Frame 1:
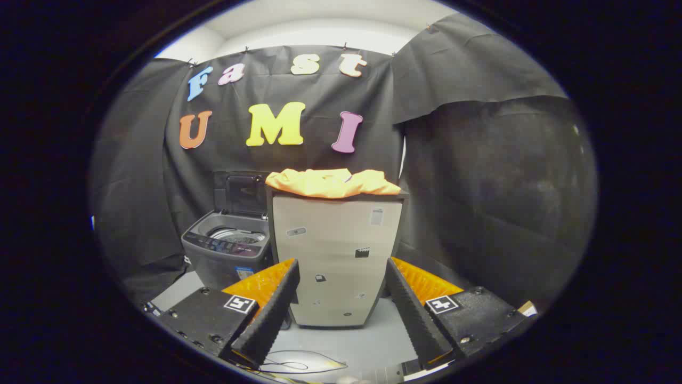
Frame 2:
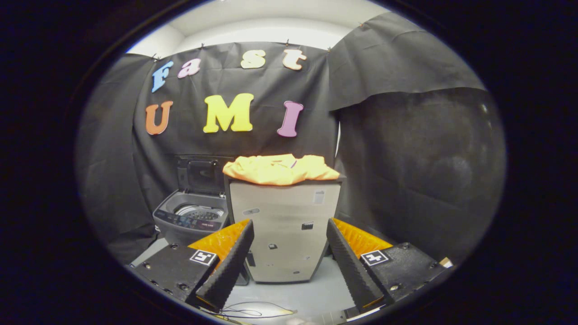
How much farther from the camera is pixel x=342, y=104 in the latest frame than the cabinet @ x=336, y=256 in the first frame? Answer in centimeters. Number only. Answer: 32.4
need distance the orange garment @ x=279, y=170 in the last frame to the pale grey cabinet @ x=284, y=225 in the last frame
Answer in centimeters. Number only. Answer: 21.8
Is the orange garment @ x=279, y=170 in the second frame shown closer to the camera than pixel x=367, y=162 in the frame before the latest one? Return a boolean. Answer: True
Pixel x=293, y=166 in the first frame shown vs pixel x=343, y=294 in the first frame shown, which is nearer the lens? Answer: pixel x=343, y=294 in the first frame shown
